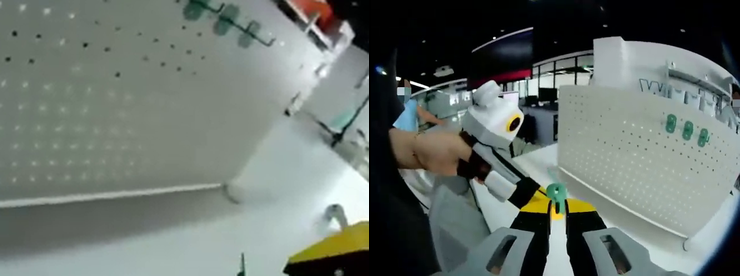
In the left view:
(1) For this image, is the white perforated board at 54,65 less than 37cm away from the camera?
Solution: yes
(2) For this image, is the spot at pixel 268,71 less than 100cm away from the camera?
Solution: yes
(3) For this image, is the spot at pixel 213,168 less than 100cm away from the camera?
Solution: yes
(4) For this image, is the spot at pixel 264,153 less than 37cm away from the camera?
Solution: no
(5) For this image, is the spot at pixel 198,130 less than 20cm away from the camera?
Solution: no
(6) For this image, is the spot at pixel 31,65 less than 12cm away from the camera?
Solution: no
